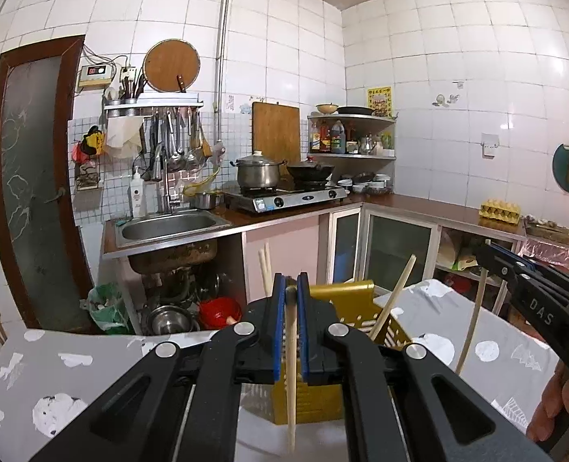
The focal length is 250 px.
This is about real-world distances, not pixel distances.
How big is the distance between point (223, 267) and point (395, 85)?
196.6cm

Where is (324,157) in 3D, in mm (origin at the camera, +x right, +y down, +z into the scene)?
(334, -623, 2043)

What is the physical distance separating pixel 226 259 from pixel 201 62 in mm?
1232

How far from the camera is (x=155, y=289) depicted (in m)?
1.368

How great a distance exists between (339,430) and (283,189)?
1.326 m

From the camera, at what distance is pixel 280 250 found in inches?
52.60

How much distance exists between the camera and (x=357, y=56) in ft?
6.300

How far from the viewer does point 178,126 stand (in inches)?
49.17

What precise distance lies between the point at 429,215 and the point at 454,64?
49.92 inches

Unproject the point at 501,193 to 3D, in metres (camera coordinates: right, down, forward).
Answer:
(1.543, -0.247, 1.273)

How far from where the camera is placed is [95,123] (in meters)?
0.982

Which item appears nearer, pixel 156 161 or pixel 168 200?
pixel 156 161

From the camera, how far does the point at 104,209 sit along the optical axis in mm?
1149

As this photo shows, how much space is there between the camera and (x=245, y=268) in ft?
3.860

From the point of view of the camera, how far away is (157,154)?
102.4cm

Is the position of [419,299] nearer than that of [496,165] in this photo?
Yes

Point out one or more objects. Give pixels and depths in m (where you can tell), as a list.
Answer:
- grey patterned tablecloth [63, 371]
- dark door [31, 188]
- pot [258, 172]: 1.303 m
- wooden chopstick [290, 387]
- egg carton [499, 209]: 1.110 m
- steel sink [169, 225]: 1.157 m

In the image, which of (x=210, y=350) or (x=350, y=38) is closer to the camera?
(x=210, y=350)
